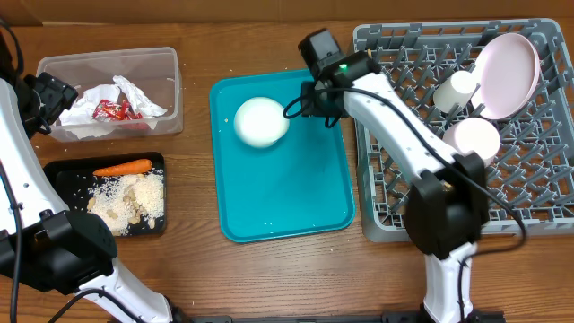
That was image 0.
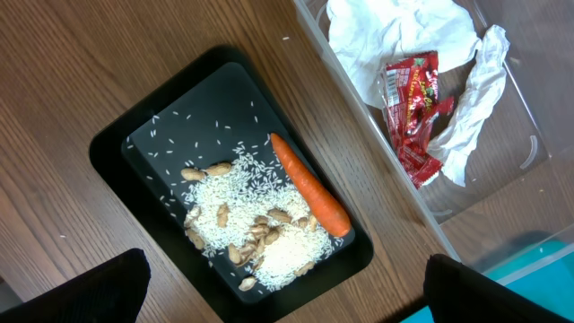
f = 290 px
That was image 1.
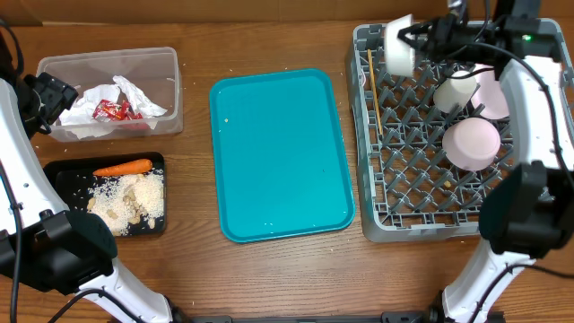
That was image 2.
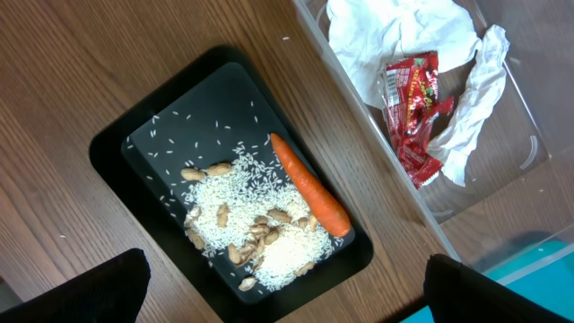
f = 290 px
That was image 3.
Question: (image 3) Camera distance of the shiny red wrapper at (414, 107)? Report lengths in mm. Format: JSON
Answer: {"value_mm": 294}

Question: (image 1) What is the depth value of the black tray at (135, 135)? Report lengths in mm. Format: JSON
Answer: {"value_mm": 321}

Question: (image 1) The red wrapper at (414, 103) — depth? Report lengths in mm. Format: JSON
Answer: {"value_mm": 292}

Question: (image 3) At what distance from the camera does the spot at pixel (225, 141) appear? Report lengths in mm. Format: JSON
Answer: {"value_mm": 322}

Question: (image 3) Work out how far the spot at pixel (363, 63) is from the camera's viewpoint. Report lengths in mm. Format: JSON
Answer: {"value_mm": 300}

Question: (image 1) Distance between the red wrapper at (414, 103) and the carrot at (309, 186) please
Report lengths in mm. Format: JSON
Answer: {"value_mm": 137}

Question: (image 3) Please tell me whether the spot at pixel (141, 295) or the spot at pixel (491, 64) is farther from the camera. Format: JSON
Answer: {"value": "spot at pixel (491, 64)"}

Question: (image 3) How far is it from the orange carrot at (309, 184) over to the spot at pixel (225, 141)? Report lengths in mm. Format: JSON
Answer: {"value_mm": 104}

